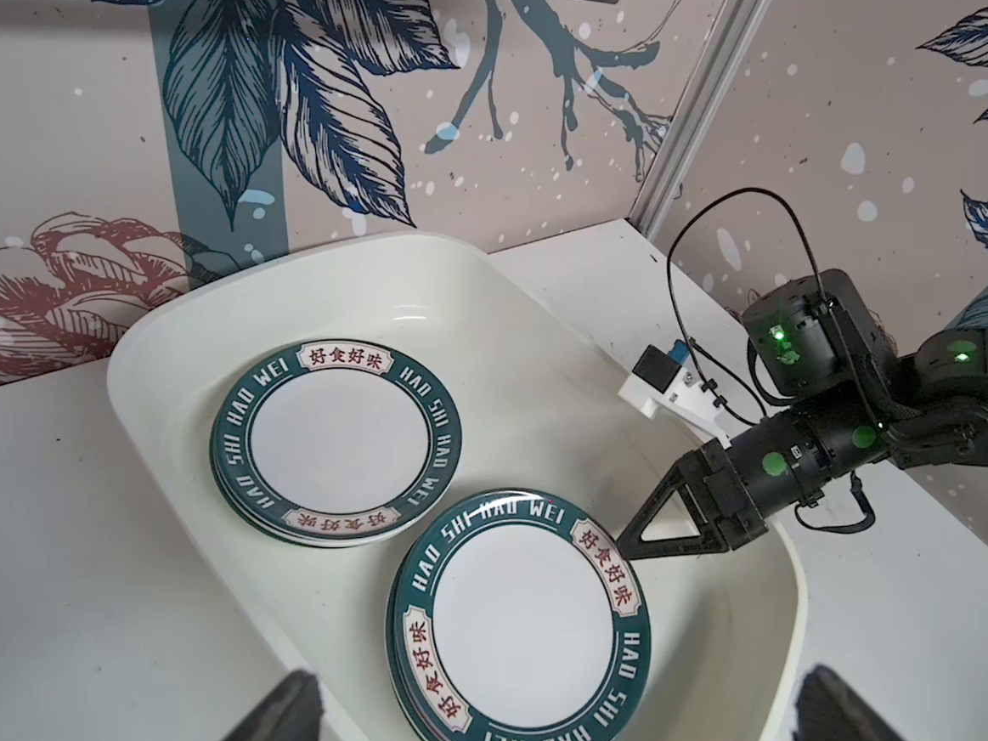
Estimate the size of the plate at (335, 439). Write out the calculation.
Real span ≈ 18.2 cm
Edges: (211, 443), (461, 443)
Span in pixels = 461 − 211 = 250 px
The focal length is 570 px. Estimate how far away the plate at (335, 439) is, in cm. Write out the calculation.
Depth = focal length × real span / span in pixels = 570 × 18.2 / 250 = 41.5 cm
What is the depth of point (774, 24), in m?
0.725
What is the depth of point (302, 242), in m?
0.545
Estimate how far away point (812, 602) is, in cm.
53.4
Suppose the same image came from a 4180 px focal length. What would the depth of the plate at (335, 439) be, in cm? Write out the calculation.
Depth = focal length × real span / span in pixels = 4180 × 18.2 / 250 = 304.3 cm
